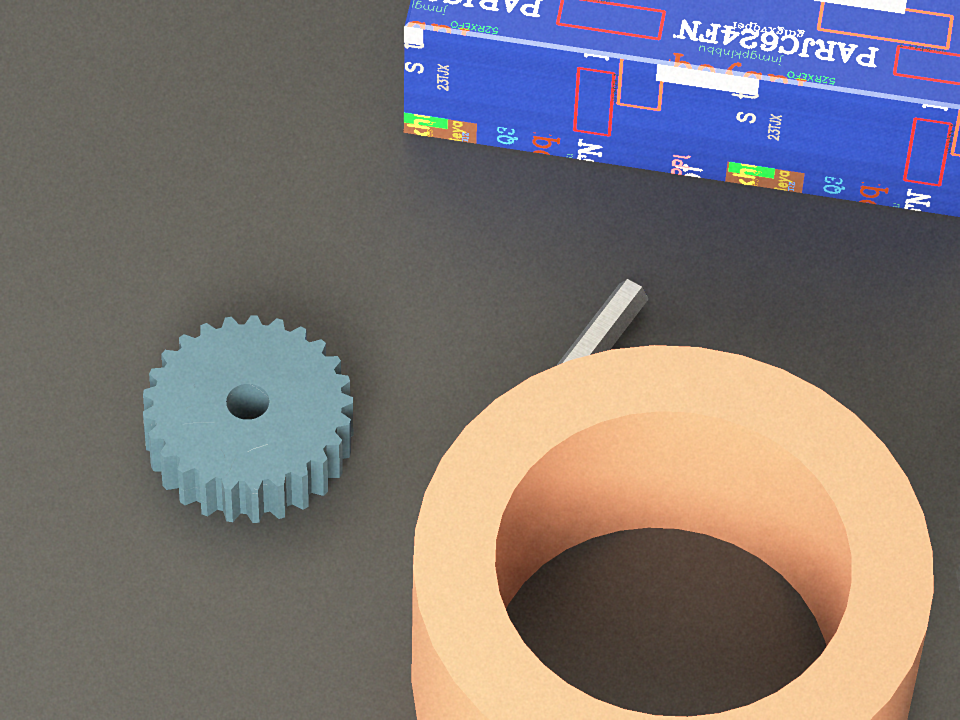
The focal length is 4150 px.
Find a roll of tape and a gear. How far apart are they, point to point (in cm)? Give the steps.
Roll of tape: pixel (670, 471), depth ≈ 92.2 cm
Gear: pixel (233, 446), depth ≈ 93.6 cm
Difference across the image ≈ 9.8 cm
Depth difference = 93.6 - 92.2 = 1.4 cm
Distance = sqrt(difference across the image^2 + depth difference^2) = sqrt(9.8^2 + 1.4^2) = 9.9 cm
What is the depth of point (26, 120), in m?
1.004
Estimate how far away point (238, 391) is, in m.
0.947
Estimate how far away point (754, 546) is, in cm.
93.6
